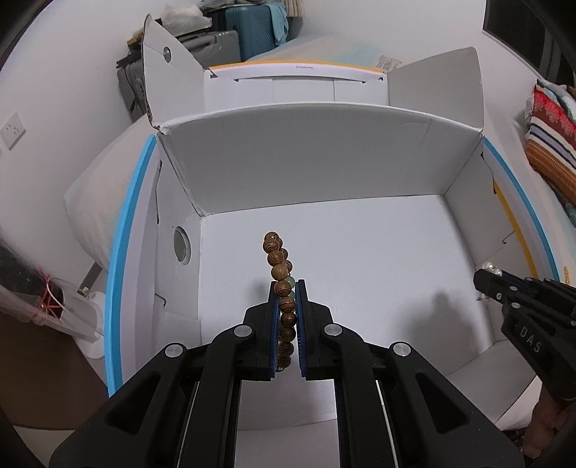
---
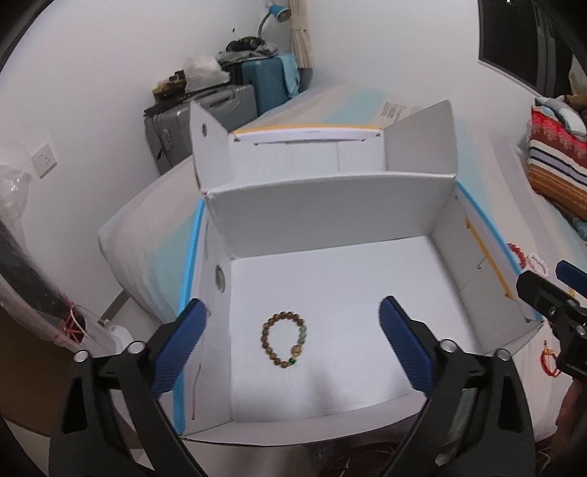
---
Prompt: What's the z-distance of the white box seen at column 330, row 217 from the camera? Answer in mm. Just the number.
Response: 283

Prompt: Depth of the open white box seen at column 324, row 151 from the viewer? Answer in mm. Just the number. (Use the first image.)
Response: 183

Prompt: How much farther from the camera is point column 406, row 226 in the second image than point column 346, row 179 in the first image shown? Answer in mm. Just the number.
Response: 94

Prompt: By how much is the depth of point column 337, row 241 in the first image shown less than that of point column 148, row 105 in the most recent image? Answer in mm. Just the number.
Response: 442

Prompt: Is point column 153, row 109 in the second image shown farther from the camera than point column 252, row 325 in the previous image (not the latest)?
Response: yes

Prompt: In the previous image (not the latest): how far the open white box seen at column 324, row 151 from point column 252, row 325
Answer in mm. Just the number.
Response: 158

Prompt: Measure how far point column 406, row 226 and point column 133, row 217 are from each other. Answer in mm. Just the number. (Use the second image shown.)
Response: 519

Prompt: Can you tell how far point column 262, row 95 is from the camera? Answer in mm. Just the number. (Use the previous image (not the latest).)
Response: 320

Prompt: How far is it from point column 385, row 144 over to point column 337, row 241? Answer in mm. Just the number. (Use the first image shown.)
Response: 109

